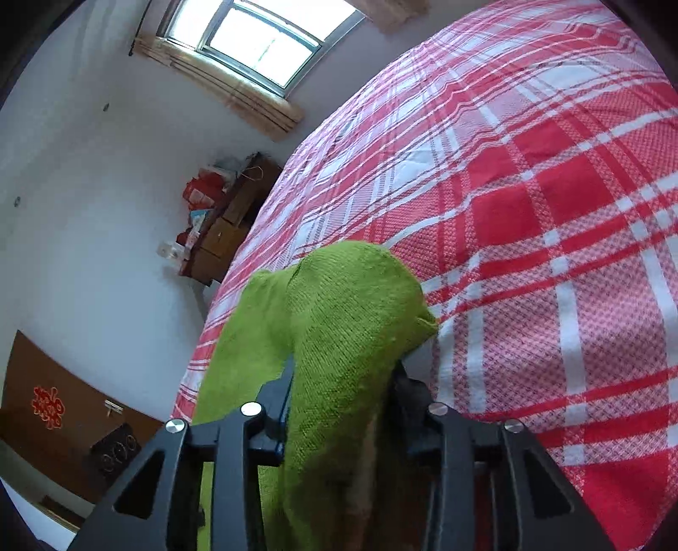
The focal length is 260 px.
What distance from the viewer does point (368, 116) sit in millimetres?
384

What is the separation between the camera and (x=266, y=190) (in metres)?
1.99

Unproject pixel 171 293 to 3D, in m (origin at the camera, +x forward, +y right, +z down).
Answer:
(1.812, -1.396, 0.010)

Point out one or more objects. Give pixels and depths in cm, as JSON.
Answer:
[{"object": "green garment", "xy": [339, 322], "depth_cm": 8.6}]

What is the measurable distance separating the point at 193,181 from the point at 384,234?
234.4 centimetres

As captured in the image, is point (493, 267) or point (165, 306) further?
point (165, 306)

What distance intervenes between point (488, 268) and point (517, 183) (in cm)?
4.7

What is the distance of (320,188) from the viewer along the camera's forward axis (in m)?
0.36

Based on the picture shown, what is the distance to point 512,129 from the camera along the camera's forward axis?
106 mm

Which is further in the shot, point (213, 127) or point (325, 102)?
point (213, 127)

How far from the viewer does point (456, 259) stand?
0.357 feet

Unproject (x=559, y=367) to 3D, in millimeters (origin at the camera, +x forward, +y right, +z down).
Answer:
(56, 66, 23)

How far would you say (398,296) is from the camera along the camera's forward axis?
0.09 metres

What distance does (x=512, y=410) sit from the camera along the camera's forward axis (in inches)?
2.51

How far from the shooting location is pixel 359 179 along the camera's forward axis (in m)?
0.26

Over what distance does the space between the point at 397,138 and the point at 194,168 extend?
2.66 meters

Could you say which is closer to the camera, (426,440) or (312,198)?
(426,440)

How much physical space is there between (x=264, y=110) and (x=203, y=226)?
99.5cm
